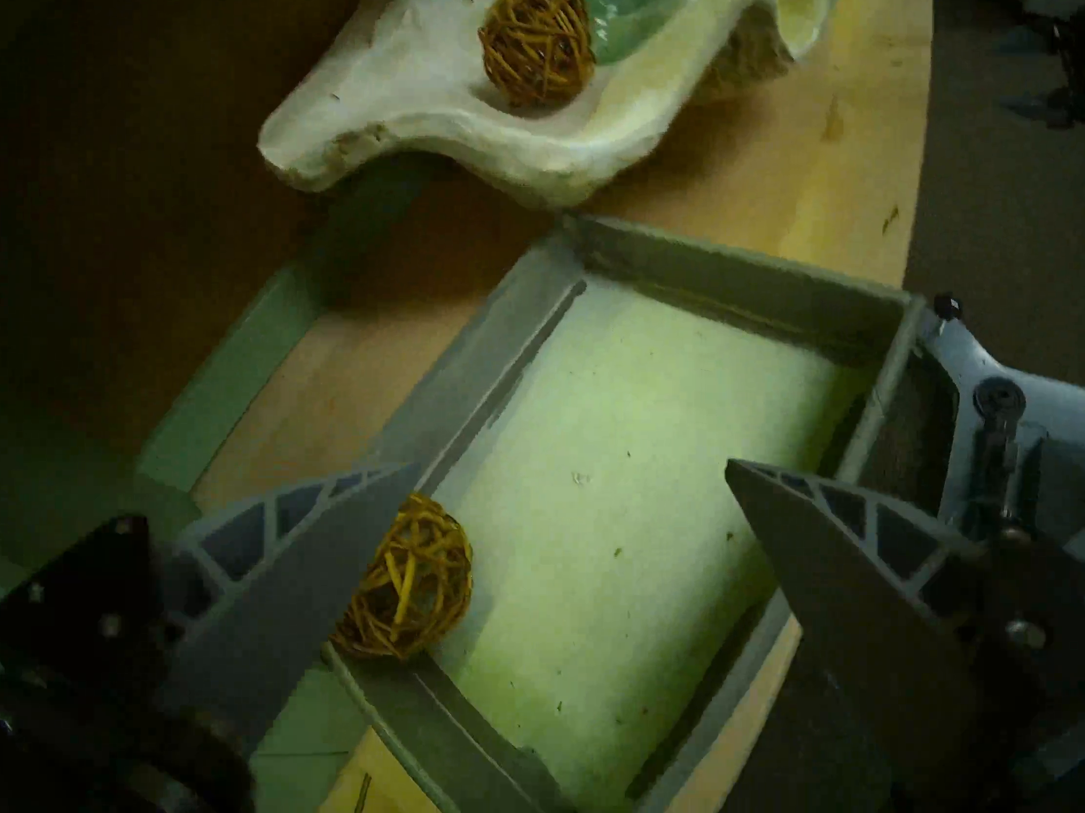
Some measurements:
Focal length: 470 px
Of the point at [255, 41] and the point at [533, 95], the point at [255, 41] is higher.
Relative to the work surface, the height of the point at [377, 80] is 5.7 inches.
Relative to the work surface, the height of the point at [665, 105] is 4.1 inches.
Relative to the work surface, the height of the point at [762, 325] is 0.0 inches.
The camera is 9.1 inches above the work surface.
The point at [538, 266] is 1.5 inches above the work surface.
